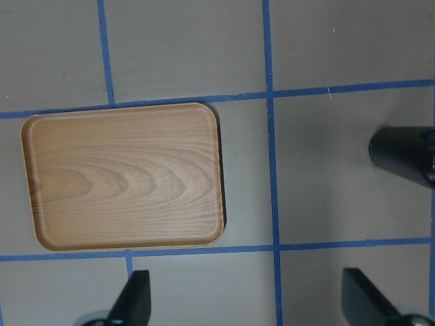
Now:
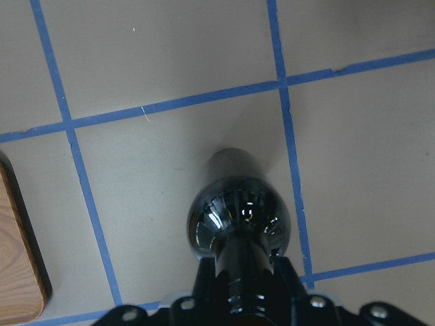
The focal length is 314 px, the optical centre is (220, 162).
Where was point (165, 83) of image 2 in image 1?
[349, 72]
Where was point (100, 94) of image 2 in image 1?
[299, 74]
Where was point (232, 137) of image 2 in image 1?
[392, 118]
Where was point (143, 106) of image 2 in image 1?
[329, 87]
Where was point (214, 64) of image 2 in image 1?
[388, 62]
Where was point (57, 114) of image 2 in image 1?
[263, 85]
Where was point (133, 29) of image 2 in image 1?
[333, 30]
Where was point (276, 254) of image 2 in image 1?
moved
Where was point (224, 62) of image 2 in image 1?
[396, 61]
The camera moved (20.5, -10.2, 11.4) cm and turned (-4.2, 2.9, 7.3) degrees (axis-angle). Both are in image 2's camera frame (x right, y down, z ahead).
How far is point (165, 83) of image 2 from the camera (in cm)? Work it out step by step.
Match in image 1: (349, 72)
Lens distortion: small
Corrected for the turn = (349, 72) rotated by (4.2, -2.9, -7.3) degrees = (320, 34)
Parallax in x = 320 - 165 = 155 px
Pixels from centre = 320 - 220 = 100 px
Depth = (focal length · move right - pixels from centre · move ahead) / parallax = (314 · 20.5 - 100 · 11.4) / 155 = (6437 - 1140) / 155 = 5297 / 155 = 34.2 cm
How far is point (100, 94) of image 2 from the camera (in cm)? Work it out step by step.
Match in image 1: (299, 74)
Lens distortion: small
Corrected for the turn = (299, 74) rotated by (4.2, -2.9, -7.3) degrees = (271, 41)
Parallax in x = 271 - 100 = 171 px
Pixels from centre = 271 - 220 = 51 px
Depth = (focal length · move right - pixels from centre · move ahead) / parallax = (314 · 20.5 - 51 · 11.4) / 171 = (6437 - 581.4) / 171 = 5855.6 / 171 = 34.2 cm
